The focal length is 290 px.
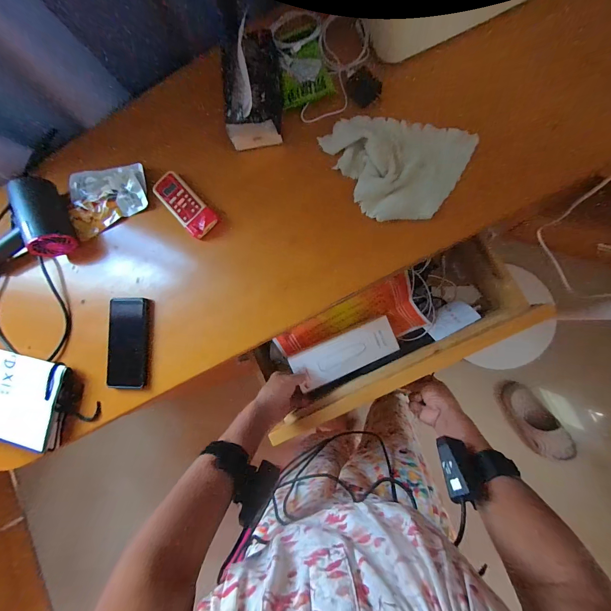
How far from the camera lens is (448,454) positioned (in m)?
0.364

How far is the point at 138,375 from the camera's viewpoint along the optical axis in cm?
50.6

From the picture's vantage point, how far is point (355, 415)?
1038 mm

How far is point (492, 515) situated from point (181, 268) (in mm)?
563

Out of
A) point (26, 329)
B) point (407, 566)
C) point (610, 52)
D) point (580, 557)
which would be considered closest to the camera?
point (407, 566)

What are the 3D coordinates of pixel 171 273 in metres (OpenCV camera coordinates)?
(-0.242, -0.057, 0.514)

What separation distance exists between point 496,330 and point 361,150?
35.9 cm

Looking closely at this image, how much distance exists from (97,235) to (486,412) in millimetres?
1347

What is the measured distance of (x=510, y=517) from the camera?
1.004 ft

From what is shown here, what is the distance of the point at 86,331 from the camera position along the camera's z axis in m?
0.538

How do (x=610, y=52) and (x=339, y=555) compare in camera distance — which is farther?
(x=610, y=52)

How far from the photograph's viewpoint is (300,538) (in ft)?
0.949

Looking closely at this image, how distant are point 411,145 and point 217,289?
407 millimetres

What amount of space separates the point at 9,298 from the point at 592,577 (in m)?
0.923

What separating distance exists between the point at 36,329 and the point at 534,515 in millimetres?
823

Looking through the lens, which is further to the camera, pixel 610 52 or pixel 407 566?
pixel 610 52

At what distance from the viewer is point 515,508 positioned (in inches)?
12.22

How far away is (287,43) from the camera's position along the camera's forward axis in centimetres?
47.2

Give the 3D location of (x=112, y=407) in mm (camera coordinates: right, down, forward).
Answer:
(-343, 181, 508)

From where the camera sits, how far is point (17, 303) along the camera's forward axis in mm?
562

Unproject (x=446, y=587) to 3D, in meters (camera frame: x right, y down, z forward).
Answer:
(0.104, 0.208, 0.210)

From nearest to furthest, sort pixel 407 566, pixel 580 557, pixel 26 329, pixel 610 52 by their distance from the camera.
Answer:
1. pixel 407 566
2. pixel 580 557
3. pixel 610 52
4. pixel 26 329
